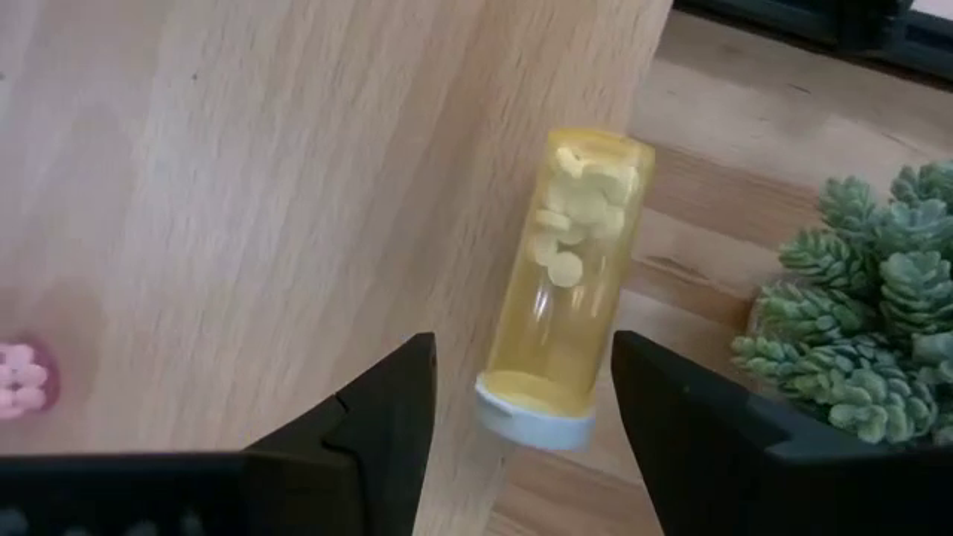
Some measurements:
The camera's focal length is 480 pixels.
What distance is the yellow bottle seen at (568, 283) from the robot's fingertips, in m?
=> 0.019 meters
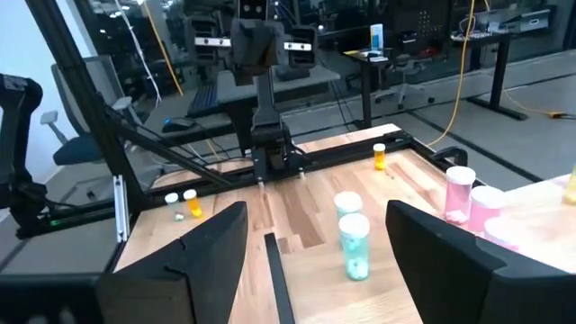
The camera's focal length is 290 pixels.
What distance is the blue-green seen at (354, 245) from the robot's fingertips, in m?
=> 0.161 meters
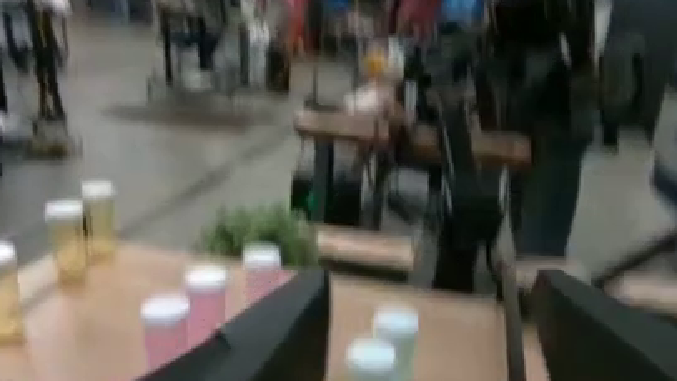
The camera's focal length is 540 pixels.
What distance is the blue-green bottles seen at (378, 368) from the robot's fingertips, in m?
=> 0.182 meters
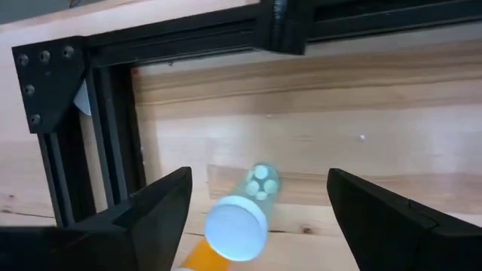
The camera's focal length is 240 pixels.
What distance is the pale blue-green bottle seen at (248, 207) from the robot's fingertips, in m?
=> 0.019 meters
